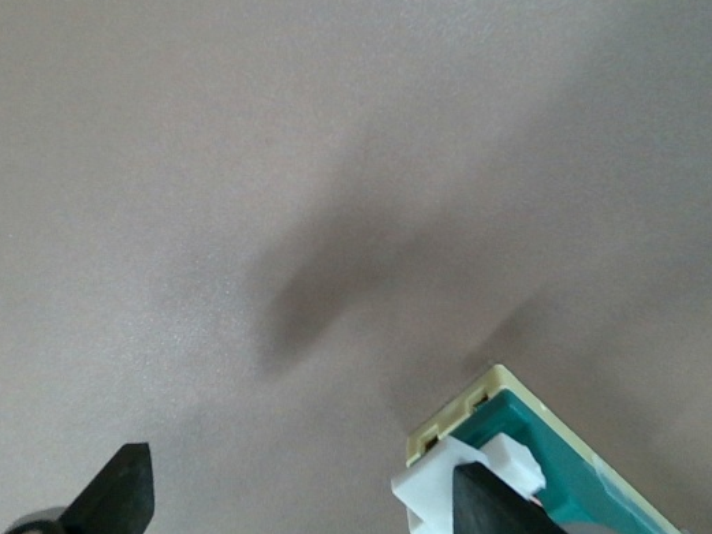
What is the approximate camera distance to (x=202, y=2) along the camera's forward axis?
0.158 metres

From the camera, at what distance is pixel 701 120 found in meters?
0.151

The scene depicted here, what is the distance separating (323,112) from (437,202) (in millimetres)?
45

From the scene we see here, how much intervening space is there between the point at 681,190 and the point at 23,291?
0.225 meters

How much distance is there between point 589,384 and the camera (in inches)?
6.95

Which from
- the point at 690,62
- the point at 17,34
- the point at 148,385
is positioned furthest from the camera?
the point at 148,385

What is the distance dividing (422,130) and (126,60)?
0.319 ft

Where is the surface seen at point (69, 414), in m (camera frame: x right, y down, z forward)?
(-0.113, 0.058, 0.206)

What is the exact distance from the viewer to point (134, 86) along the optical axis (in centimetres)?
16.8

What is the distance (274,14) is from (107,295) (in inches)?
4.46

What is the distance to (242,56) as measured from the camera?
161 mm

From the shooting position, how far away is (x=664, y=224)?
0.525 feet

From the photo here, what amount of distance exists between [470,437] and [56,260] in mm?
155

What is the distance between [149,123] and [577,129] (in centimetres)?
13.4

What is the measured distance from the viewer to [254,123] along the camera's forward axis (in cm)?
16.6

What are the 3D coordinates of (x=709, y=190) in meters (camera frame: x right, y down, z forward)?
(0.104, -0.023, 0.156)

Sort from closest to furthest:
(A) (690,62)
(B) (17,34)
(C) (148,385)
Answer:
(A) (690,62)
(B) (17,34)
(C) (148,385)

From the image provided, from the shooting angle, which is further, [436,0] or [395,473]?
[395,473]

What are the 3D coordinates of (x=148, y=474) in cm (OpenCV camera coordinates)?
(-5.8, 5.8, 14.7)

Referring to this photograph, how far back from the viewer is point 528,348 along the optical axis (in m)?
0.176

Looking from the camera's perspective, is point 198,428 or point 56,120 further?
point 198,428

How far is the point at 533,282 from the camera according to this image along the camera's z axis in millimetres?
169
